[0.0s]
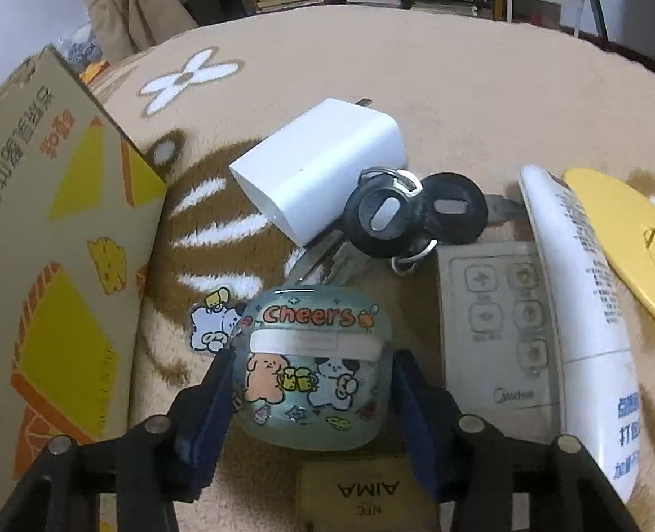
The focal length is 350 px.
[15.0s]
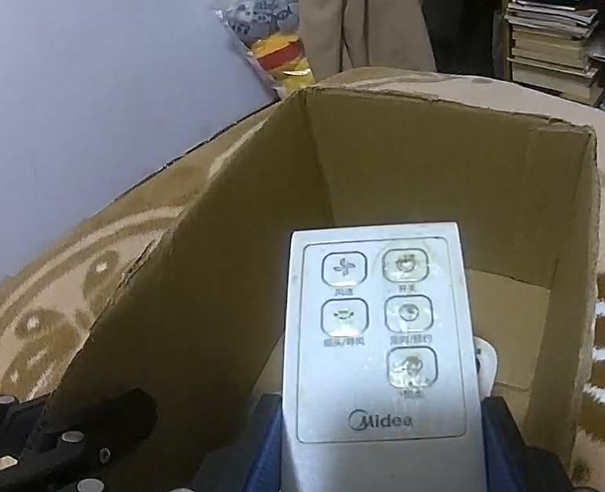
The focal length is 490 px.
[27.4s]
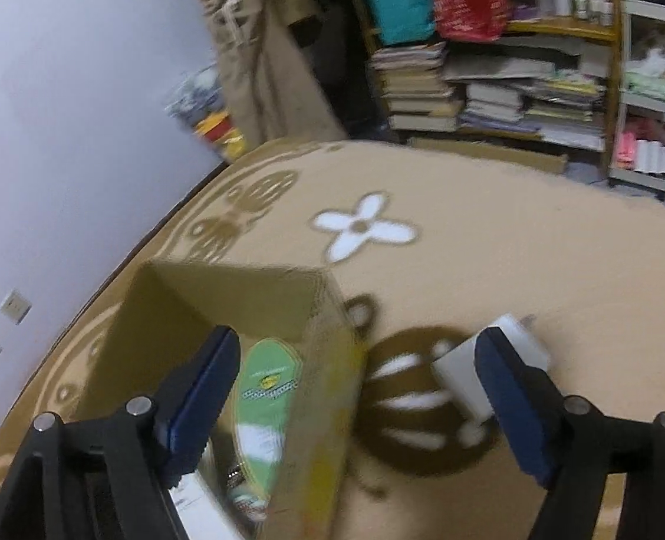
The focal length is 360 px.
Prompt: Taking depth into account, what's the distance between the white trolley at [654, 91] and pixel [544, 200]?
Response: 25.4 inches.

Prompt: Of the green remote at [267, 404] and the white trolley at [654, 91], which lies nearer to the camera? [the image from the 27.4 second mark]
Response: The green remote.

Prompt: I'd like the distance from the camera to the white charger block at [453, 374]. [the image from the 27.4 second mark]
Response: 8.3 inches.

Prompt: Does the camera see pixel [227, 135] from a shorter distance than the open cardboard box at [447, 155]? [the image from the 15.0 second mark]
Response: No.

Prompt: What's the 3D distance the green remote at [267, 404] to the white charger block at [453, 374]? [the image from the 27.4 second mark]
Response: 4.8 inches.

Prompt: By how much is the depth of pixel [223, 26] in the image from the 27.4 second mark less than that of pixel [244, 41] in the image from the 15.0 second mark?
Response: 11.0 inches.

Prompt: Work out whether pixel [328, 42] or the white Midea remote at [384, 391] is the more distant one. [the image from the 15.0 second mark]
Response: Pixel [328, 42].

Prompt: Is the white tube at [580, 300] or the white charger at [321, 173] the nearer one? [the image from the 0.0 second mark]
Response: The white tube.

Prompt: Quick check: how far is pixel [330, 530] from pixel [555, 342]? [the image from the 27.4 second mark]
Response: 7.9 inches.

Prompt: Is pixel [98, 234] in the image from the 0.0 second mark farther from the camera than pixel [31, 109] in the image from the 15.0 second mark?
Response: No.

